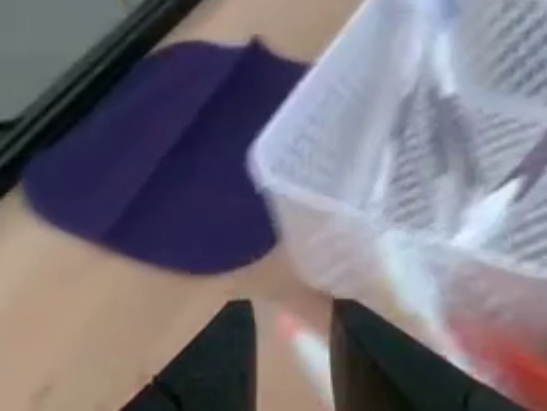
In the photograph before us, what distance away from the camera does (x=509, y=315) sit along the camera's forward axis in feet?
0.829

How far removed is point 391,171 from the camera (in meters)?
0.335

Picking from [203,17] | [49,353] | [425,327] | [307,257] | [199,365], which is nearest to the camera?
[199,365]

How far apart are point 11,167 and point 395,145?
24.7 centimetres

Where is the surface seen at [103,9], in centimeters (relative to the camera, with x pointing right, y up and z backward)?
(-59.6, 68.4, -222.3)

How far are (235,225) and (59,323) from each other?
111mm

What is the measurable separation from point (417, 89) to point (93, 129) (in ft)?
0.723

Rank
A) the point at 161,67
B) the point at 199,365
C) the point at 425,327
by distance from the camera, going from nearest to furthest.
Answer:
1. the point at 199,365
2. the point at 425,327
3. the point at 161,67

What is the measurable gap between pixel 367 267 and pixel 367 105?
0.382 ft

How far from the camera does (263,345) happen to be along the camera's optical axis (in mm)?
319

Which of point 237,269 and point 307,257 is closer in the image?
point 307,257

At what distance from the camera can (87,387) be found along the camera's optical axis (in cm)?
31.5

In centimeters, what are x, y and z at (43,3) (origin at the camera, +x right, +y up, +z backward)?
(-84.6, 74.2, -232.0)

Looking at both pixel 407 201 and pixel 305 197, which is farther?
pixel 407 201

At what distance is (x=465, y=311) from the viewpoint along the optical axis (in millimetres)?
260

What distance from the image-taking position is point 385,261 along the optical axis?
222 mm

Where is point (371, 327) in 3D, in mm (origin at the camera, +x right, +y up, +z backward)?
(14, -17, -93)

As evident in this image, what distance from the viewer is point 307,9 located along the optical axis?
1.676 feet

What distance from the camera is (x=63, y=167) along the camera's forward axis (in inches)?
16.26

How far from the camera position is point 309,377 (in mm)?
305

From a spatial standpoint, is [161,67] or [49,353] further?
[161,67]

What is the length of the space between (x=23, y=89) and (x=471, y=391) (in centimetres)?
210.1

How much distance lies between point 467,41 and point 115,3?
2064mm
